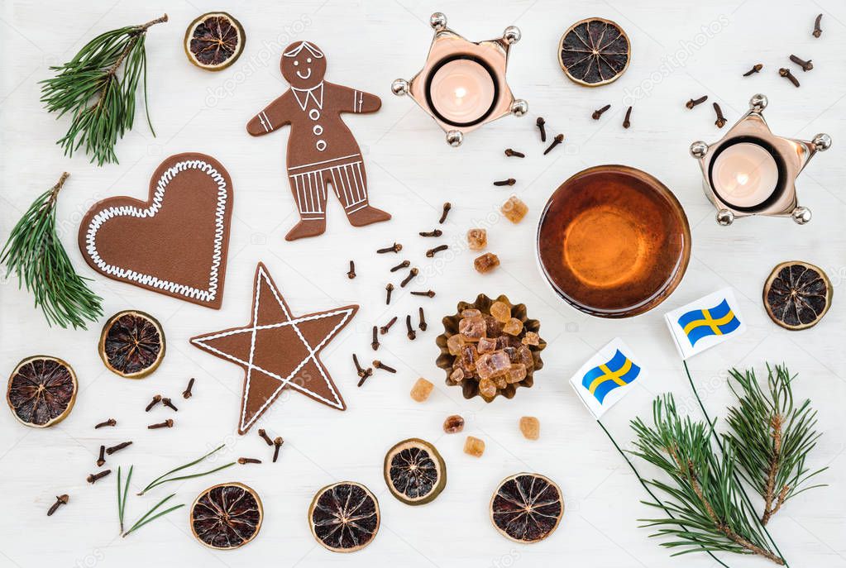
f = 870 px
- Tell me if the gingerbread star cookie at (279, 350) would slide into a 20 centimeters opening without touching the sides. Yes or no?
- yes
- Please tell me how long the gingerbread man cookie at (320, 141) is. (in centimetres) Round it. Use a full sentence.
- The length of the gingerbread man cookie at (320, 141) is about 11 centimeters.
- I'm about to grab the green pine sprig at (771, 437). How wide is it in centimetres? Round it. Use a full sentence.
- The estimated width of the green pine sprig at (771, 437) is 5 centimeters.
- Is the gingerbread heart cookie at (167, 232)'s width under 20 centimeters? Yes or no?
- yes
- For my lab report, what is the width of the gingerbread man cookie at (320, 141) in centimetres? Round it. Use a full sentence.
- A grasp on the gingerbread man cookie at (320, 141) requires a jaw opening of about 8 centimeters.
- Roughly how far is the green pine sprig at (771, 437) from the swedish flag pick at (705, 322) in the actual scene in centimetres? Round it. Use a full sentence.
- The Euclidean distance from the green pine sprig at (771, 437) to the swedish flag pick at (705, 322) measures 8 centimeters.
